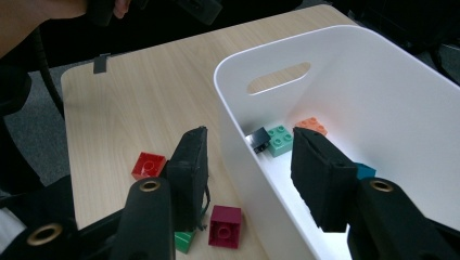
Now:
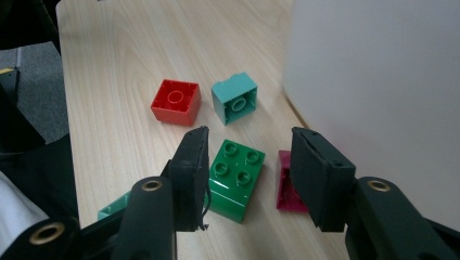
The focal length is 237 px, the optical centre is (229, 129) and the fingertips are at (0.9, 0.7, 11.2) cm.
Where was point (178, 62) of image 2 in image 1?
[153, 132]
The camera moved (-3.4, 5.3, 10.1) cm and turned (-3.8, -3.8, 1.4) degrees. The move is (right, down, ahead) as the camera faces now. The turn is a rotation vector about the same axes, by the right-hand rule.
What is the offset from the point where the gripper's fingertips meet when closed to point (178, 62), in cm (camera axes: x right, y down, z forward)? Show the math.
Match in image 1: (153, 132)
Lens distortion: small
With the camera's turn undone = (153, 132) rotated by (3.8, 3.8, -1.4) degrees = (170, 118)
Disparity in y = 118 - 62 = 56 px
Pixels from centre = 118 - 129 = -11 px
Depth = (focal length · move down - pixels from centre · move ahead) / disparity = (237 · 5.3 - (-11) · 10.1) / 56 = (1256.1 - (-111.1)) / 56 = 1367.2 / 56 = 24.4 cm
Right of the camera = (x - centre x) · depth / focal length = (178 - 229) · 24.4 / 237 = -5.3 cm
Down from the camera = (y - centre y) · depth / focal length = (62 - 129) · 24.4 / 237 = -6.9 cm
From the fingertips = (right, down, depth) - fingertips = (-5.3, -6.9, 24.4) - (0.9, 0.7, 11.2) = (-6.2, -7.6, 13.2) cm
If I closed now, would that point be between the fingertips? no
